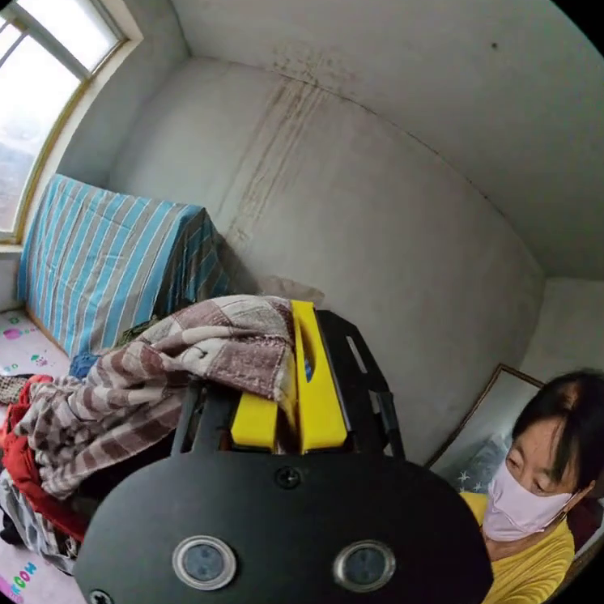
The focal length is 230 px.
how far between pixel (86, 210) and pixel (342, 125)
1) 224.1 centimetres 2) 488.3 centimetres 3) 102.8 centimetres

1

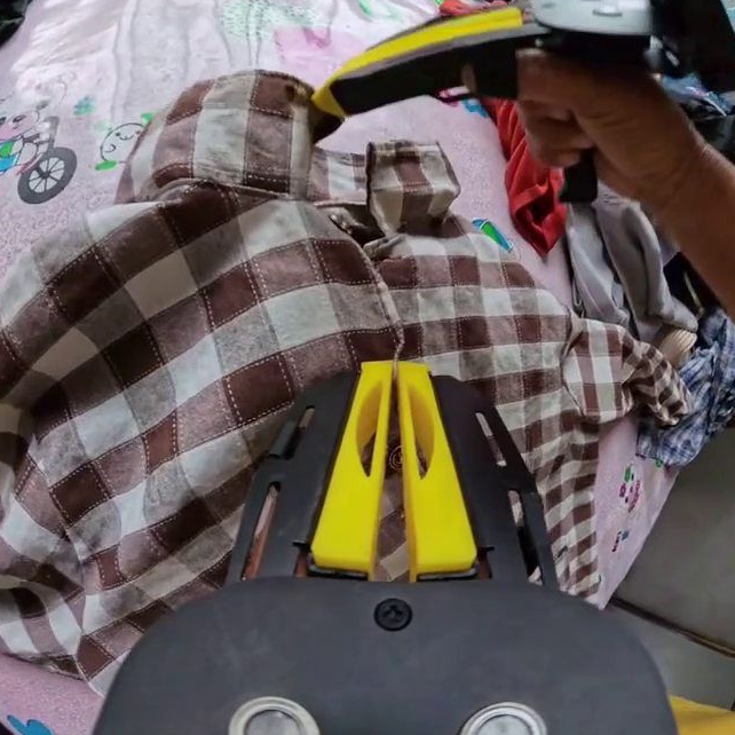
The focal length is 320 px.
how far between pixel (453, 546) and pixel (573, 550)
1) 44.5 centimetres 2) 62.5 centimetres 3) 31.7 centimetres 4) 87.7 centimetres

1

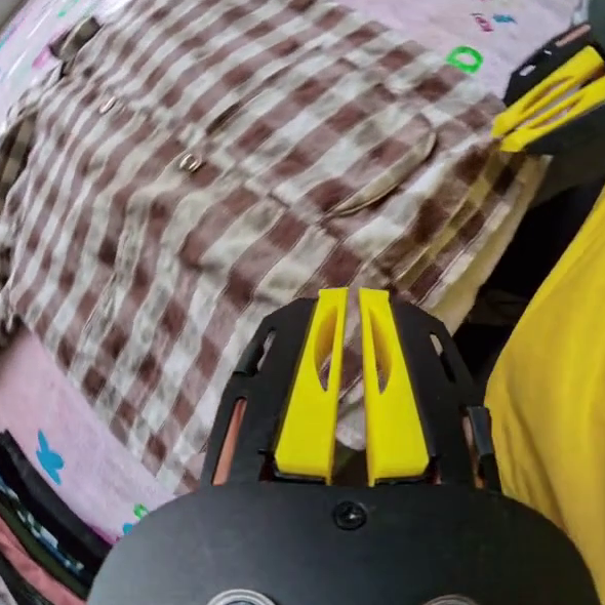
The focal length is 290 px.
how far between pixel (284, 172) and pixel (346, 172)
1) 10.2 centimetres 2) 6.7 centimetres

2

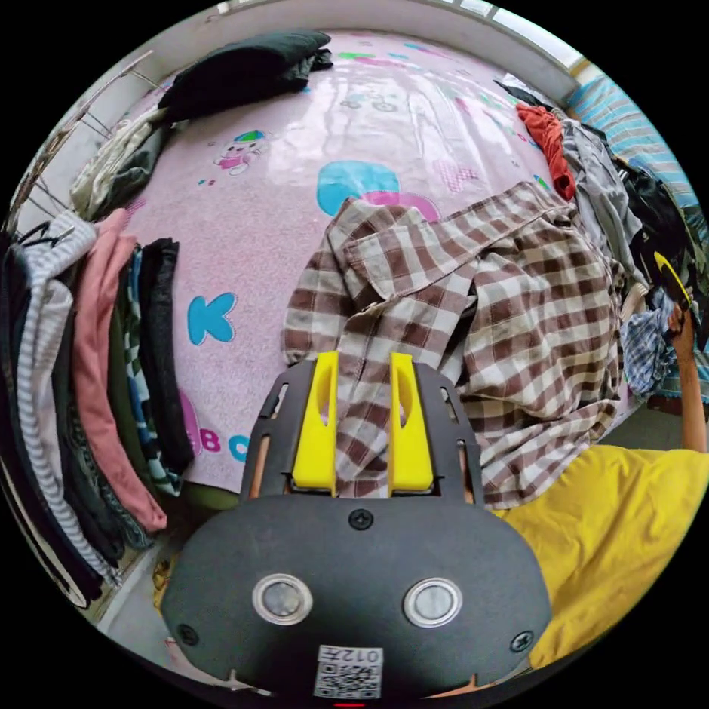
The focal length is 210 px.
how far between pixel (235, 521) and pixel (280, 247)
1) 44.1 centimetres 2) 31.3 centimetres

2

